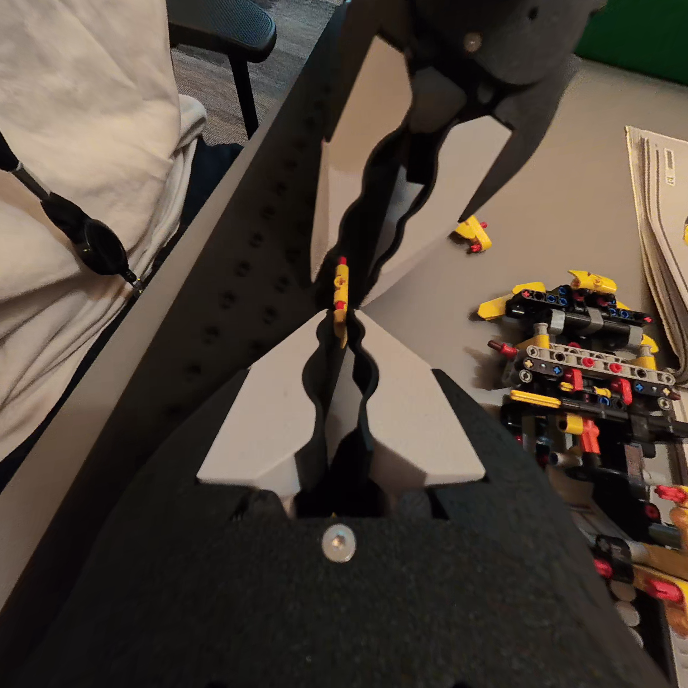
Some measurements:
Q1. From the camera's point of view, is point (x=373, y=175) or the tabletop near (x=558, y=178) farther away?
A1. the tabletop near (x=558, y=178)

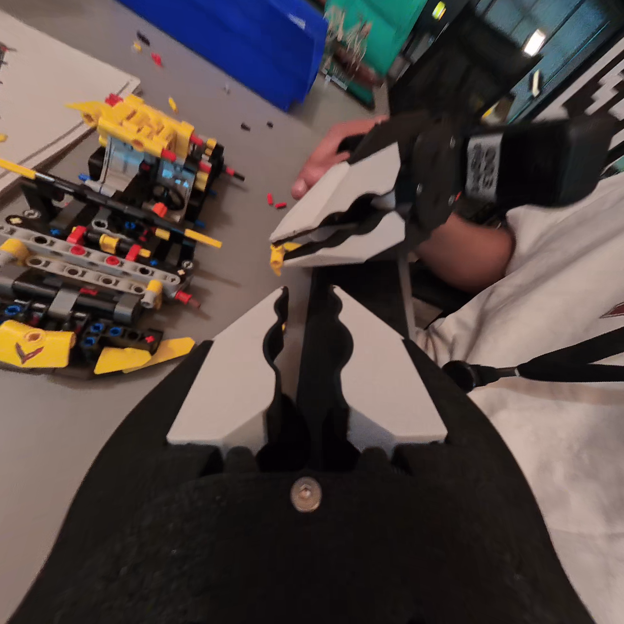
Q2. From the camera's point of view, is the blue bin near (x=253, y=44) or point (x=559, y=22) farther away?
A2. point (x=559, y=22)

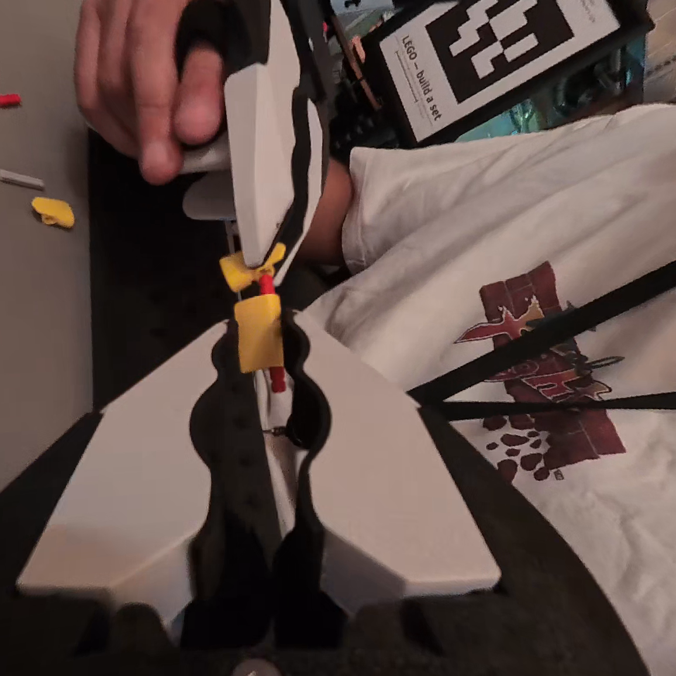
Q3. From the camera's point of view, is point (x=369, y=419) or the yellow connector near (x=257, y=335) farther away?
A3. the yellow connector near (x=257, y=335)

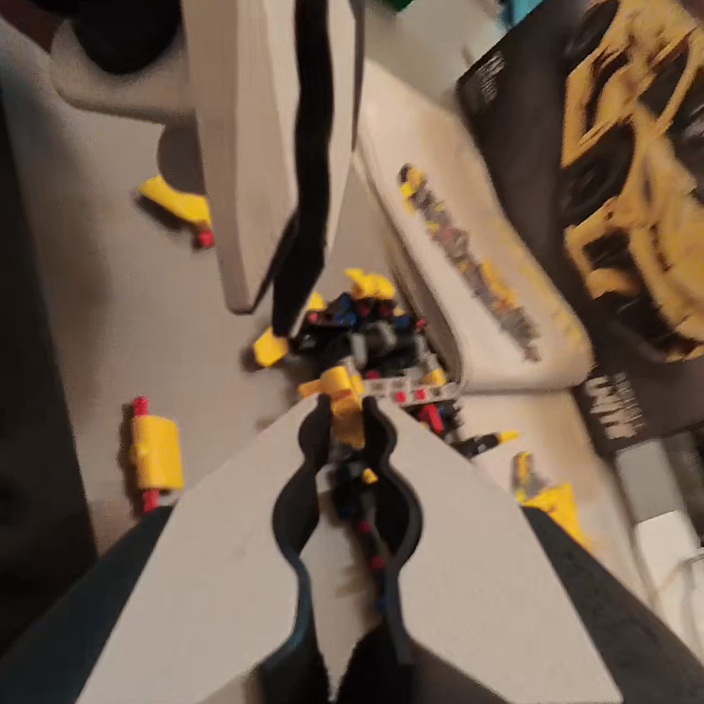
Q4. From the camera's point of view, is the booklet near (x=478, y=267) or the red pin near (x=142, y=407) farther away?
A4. the booklet

